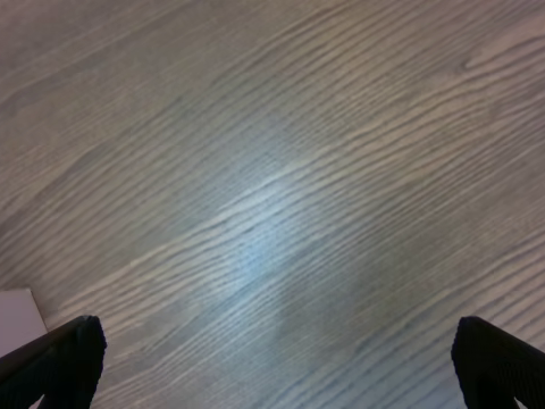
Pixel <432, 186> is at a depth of 33.3 centimeters.
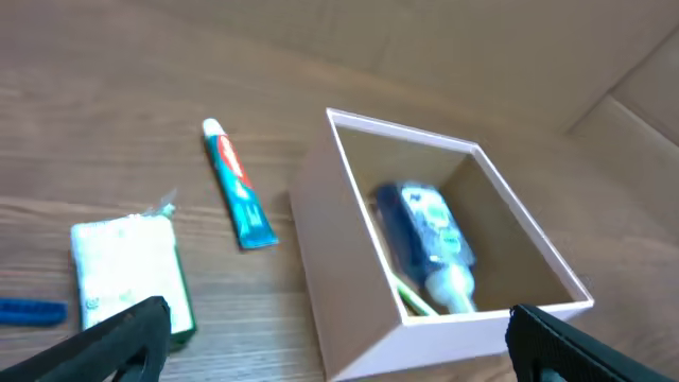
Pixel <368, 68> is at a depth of 65.7 centimeters.
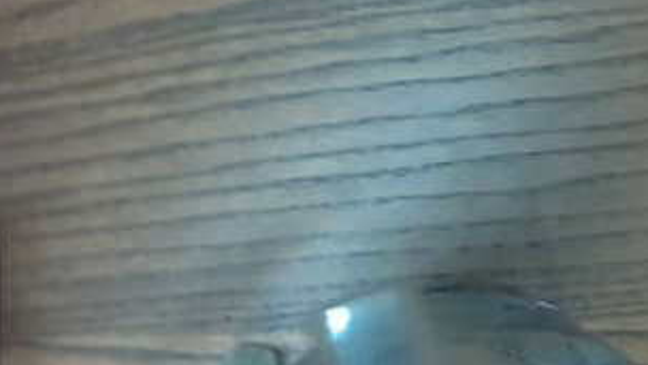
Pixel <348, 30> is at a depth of 24.5 centimeters.
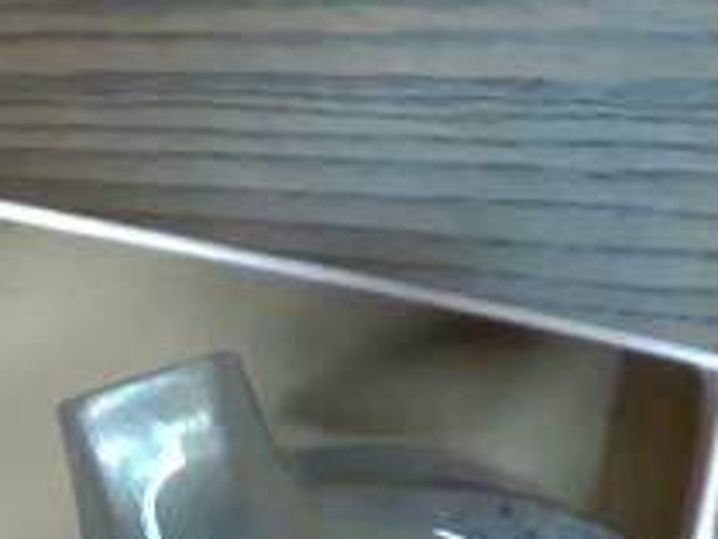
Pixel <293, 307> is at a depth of 29.0 centimeters.
